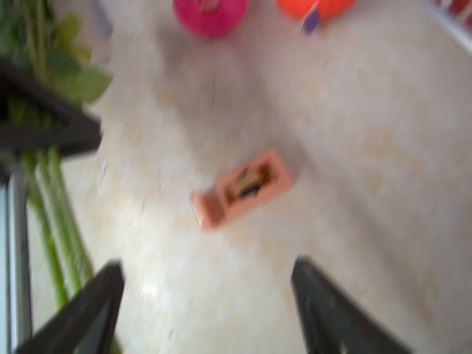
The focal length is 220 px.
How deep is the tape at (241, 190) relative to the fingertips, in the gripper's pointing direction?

The gripper's remaining advance to be level with the tape at (241, 190) is 14.8cm.

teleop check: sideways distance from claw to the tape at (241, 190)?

To line the gripper up with the tape at (241, 190), it needs to move 4.1cm right.

